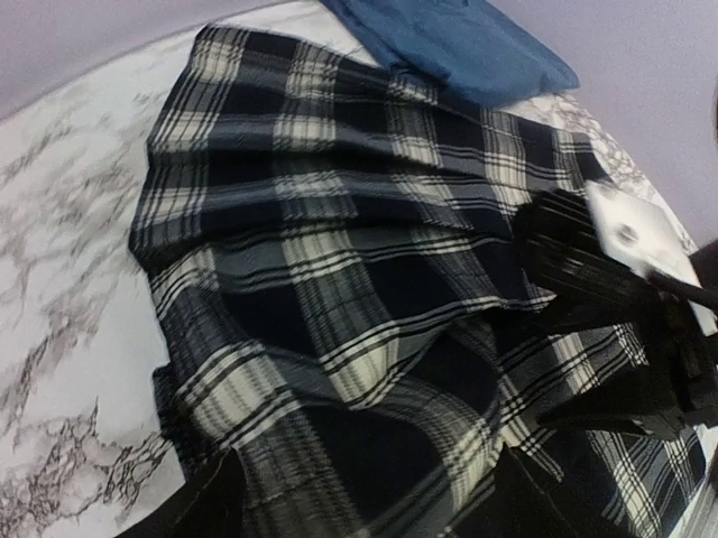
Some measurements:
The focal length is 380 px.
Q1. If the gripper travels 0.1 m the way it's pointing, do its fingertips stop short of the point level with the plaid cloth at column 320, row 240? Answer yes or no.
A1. Yes.

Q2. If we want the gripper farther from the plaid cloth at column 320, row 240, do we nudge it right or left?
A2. Right.

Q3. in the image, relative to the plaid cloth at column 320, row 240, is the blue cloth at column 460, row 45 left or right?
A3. Right.

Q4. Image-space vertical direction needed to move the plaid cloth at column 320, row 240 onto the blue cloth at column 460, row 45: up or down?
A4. Up.

